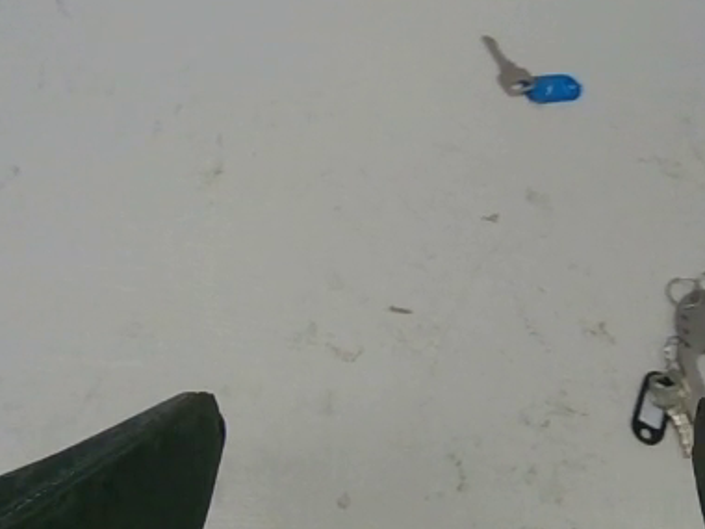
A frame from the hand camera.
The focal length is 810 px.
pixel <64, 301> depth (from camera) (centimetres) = 40.0
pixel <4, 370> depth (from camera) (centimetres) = 37.7
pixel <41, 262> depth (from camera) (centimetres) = 40.7
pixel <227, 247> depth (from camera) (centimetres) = 43.4
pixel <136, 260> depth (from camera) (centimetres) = 41.8
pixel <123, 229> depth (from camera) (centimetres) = 42.6
